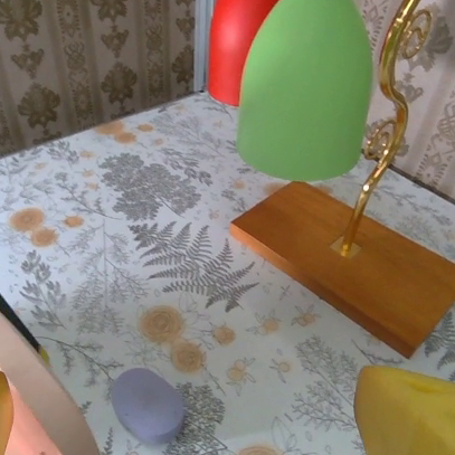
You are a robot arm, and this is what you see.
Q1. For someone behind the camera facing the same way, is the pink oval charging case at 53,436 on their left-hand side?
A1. Yes.

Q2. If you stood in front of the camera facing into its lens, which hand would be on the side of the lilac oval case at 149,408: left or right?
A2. Right.

